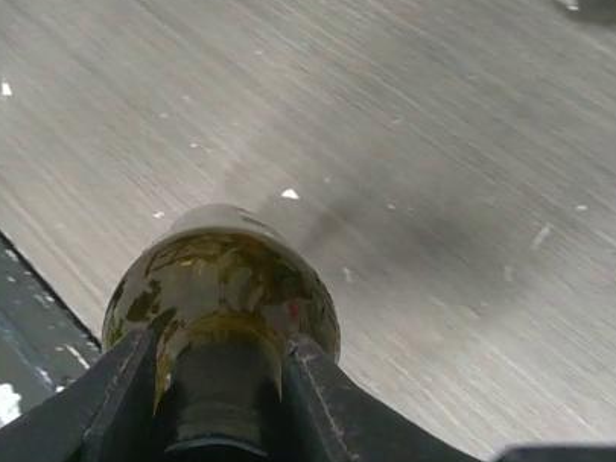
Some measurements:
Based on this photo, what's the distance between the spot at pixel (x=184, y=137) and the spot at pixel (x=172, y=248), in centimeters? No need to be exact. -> 29 cm
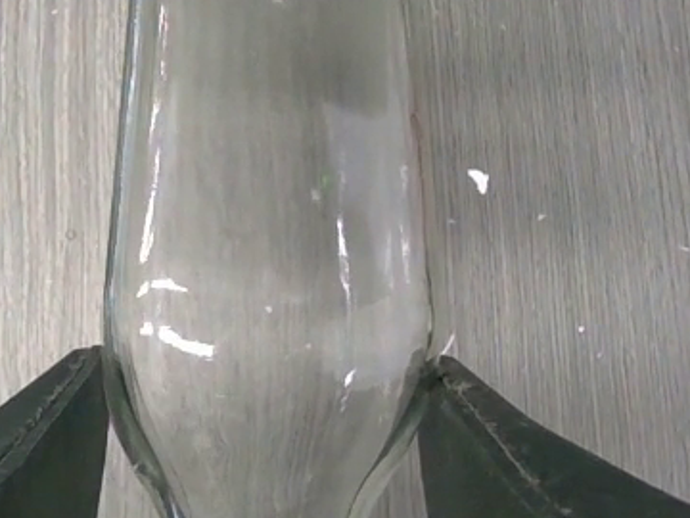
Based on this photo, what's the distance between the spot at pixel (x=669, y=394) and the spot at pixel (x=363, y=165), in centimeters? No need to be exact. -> 22 cm
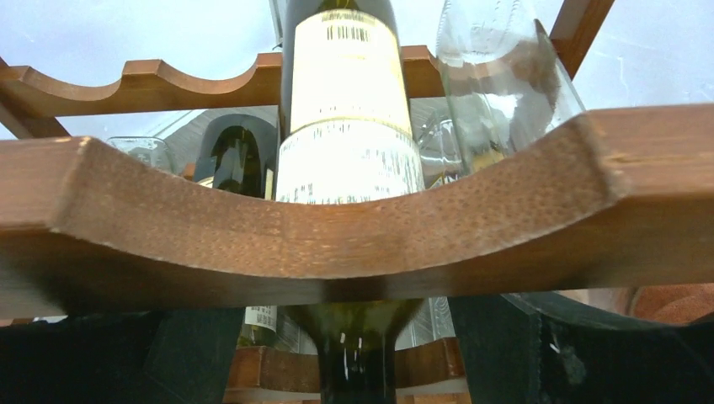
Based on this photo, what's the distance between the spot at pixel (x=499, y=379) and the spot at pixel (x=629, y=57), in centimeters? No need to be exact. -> 40 cm
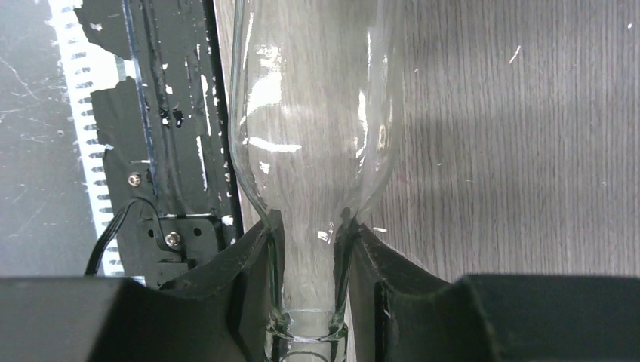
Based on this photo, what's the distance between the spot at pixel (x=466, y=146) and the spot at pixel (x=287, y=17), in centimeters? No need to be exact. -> 13 cm
